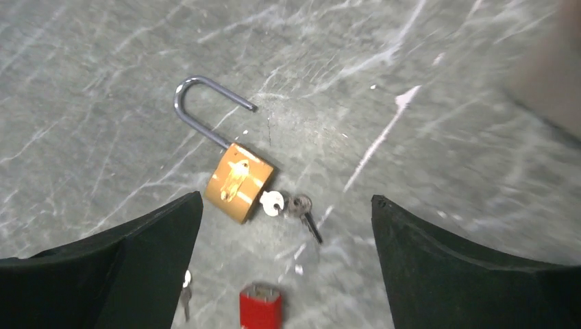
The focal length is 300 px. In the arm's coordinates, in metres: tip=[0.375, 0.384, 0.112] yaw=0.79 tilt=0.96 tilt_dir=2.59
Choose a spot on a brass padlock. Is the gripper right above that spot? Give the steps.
Brass padlock: pixel (242, 174)
Spot straight below the gripper: (327, 192)
Offset right in the picture ≈ -0.068 m
Offset up in the picture ≈ 0.014 m
Picture right, in the arm's axes = (cos(yaw), sin(yaw)) = (cos(0.79), sin(0.79)) = (0.704, 0.710)
Picture up, in the arm's axes = (-sin(yaw), cos(yaw)) = (-0.710, 0.704)
Move = offset right × picture right + offset up × picture up = -0.068 × (0.704, 0.710) + 0.014 × (-0.710, 0.704) = (-0.058, -0.038) m
Target = tip + move = (0.375, 0.384) + (-0.058, -0.038) = (0.317, 0.346) m
Length of the move = √((-0.058)² + (-0.038)²) = 0.069 m
Lined up (within 0.02 m)? 0.069 ≥ 0.02, so no
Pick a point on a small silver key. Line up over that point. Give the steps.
Small silver key: pixel (299, 207)
Spot straight below the gripper: (327, 192)
Offset right in the picture ≈ -0.023 m
Offset up in the picture ≈ -0.013 m
Picture right, in the arm's axes = (cos(yaw), sin(yaw)) = (cos(0.79), sin(0.79)) = (0.704, 0.710)
Picture up, in the arm's axes = (-sin(yaw), cos(yaw)) = (-0.710, 0.704)
Move = offset right × picture right + offset up × picture up = -0.023 × (0.704, 0.710) + (-0.013) × (-0.710, 0.704) = (-0.007, -0.025) m
Target = tip + move = (0.375, 0.384) + (-0.007, -0.025) = (0.368, 0.359) m
Length of the move = √((-0.007)² + (-0.025)²) = 0.026 m
Lined up before moving (within 0.02 m)? 0.026 ≥ 0.02, so no
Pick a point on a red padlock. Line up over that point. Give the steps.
Red padlock: pixel (261, 296)
Spot straight below the gripper: (327, 192)
Offset right in the picture ≈ -0.051 m
Offset up in the picture ≈ -0.085 m
Picture right, in the arm's axes = (cos(yaw), sin(yaw)) = (cos(0.79), sin(0.79)) = (0.704, 0.710)
Picture up, in the arm's axes = (-sin(yaw), cos(yaw)) = (-0.710, 0.704)
Move = offset right × picture right + offset up × picture up = -0.051 × (0.704, 0.710) + (-0.085) × (-0.710, 0.704) = (0.024, -0.096) m
Target = tip + move = (0.375, 0.384) + (0.024, -0.096) = (0.399, 0.288) m
Length of the move = √(0.024² + (-0.096)²) = 0.099 m
Lined up before moving (within 0.02 m)? 0.099 ≥ 0.02, so no
